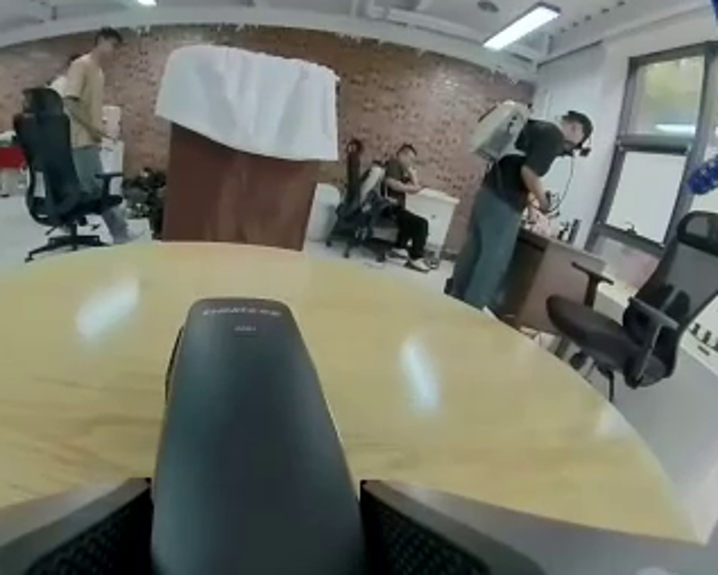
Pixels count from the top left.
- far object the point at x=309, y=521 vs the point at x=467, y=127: the point at x=467, y=127
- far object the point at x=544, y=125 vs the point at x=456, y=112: the point at x=456, y=112
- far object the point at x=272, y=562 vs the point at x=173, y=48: the point at x=173, y=48
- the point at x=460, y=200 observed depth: 432 cm
